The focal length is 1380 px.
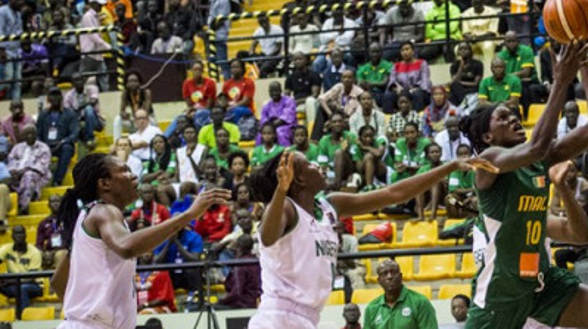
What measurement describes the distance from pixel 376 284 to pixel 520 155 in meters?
8.55

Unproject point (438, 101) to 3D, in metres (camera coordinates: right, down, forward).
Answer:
(1.88, -0.83, 17.92)

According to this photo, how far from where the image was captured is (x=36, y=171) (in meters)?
19.4

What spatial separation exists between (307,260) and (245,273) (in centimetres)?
742

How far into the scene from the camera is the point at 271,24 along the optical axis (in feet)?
74.4

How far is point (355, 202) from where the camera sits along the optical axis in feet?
25.8

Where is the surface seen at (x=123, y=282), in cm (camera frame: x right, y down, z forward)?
(-98, 68, 810)

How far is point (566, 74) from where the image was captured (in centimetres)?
729

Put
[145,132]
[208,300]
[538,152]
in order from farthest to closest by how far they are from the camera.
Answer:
1. [145,132]
2. [208,300]
3. [538,152]

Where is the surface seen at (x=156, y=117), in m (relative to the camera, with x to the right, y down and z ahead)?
(-2.05, -0.71, 21.00)

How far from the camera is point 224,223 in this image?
1677 centimetres

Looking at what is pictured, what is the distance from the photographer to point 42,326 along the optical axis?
15.2 metres

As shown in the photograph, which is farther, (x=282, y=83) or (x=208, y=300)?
(x=282, y=83)

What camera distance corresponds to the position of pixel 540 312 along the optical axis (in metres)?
7.86

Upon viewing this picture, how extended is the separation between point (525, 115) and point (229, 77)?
5.39 metres

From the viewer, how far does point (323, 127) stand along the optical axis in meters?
18.2

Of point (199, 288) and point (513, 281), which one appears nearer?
point (513, 281)

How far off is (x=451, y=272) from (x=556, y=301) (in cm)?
781

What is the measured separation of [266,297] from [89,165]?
4.40 feet

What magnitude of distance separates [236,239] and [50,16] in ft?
30.5

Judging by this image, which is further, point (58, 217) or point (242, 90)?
point (242, 90)

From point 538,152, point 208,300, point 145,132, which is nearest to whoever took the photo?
point 538,152

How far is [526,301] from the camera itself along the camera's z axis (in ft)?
25.6
